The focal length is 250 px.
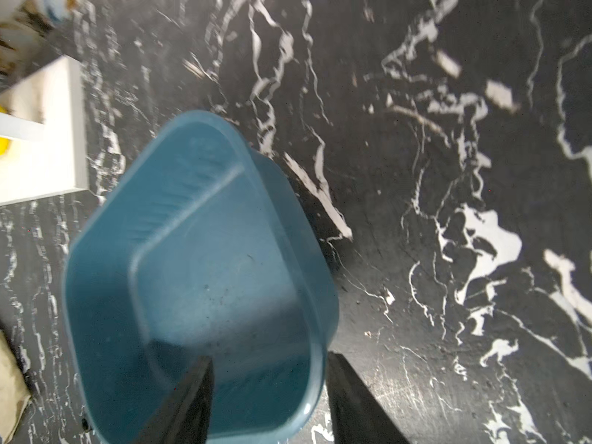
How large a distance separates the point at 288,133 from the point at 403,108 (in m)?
0.083

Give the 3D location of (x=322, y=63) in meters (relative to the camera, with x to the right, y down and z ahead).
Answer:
(0.019, -0.113, 0.195)

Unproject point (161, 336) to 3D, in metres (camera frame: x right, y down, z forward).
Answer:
(-0.143, 0.113, 0.247)

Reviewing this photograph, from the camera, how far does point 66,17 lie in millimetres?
296

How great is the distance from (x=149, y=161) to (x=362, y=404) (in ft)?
0.562

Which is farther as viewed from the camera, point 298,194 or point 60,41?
point 60,41

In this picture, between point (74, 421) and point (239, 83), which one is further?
point (74, 421)

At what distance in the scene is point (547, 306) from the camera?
158 mm

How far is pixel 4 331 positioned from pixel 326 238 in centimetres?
57.2

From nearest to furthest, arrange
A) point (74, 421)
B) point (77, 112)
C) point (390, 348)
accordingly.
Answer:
point (390, 348) < point (77, 112) < point (74, 421)

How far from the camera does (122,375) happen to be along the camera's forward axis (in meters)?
0.214

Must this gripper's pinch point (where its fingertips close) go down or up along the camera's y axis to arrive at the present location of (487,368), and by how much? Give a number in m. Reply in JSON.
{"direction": "down", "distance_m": 0.033}

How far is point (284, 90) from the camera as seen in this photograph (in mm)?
205

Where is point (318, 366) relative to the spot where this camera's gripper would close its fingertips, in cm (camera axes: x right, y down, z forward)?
(1.8, 0.2, 0.6)

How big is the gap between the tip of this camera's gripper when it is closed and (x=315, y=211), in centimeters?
12.2

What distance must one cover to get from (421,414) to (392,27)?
24.8cm

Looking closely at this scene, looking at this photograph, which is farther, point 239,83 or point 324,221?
point 239,83

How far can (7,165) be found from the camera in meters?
0.326

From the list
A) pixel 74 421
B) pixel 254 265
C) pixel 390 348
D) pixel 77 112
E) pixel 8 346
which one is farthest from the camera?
pixel 8 346

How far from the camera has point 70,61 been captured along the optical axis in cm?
27.8

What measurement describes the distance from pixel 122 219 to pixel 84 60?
9.22 inches

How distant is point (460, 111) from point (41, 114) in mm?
458

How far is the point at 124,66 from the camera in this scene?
263 millimetres

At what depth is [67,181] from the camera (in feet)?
0.915

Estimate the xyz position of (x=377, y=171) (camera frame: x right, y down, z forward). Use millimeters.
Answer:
(56, -33, 184)

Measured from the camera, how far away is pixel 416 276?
178 mm

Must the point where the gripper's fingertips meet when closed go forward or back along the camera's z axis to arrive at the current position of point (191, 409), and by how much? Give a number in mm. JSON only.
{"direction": "back", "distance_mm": 29}
